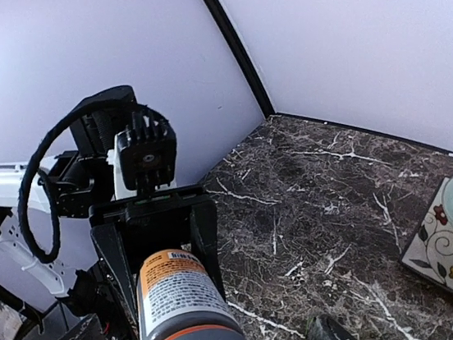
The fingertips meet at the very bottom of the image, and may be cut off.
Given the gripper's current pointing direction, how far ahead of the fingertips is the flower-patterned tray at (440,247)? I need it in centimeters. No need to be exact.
The along-axis distance from the fingertips to the flower-patterned tray at (440,247) works out to 20 cm.
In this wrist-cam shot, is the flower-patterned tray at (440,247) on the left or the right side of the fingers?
To center on the flower-patterned tray at (440,247), the arm must translate right.
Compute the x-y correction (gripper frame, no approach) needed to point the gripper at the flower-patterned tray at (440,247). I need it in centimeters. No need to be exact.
To line the gripper up with the flower-patterned tray at (440,247) in its own frame, it should move 37 cm to the right and 14 cm down.
